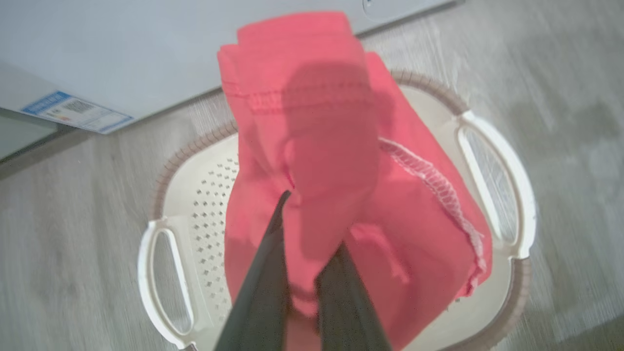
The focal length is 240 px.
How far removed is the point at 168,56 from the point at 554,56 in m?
0.55

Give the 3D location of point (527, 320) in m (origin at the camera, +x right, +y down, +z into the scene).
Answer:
(0.294, 0.206, 0.303)

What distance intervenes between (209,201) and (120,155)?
0.32m

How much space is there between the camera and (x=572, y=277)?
0.30 m

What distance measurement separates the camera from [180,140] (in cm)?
44.9

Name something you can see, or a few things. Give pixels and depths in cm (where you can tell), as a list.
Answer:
- blue label sticker [72,109]: 30.0 cm
- cream basket [204,204]: 30.5 cm
- bright red garment [321,146]

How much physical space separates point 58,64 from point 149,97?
10.5 centimetres

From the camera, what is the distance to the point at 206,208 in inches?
12.20

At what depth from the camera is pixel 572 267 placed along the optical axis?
0.30 meters

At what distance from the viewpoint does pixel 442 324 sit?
0.21 metres

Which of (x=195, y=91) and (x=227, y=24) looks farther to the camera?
(x=195, y=91)

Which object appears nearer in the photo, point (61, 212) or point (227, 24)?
point (227, 24)

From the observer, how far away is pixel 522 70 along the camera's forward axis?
357mm

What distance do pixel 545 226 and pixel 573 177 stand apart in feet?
0.27

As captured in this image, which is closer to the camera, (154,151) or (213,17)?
(213,17)

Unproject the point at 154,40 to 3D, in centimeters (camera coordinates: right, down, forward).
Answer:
(-15.6, -12.8, 23.6)

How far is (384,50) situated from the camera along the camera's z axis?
379 mm

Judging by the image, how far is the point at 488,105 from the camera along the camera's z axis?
1.171 ft
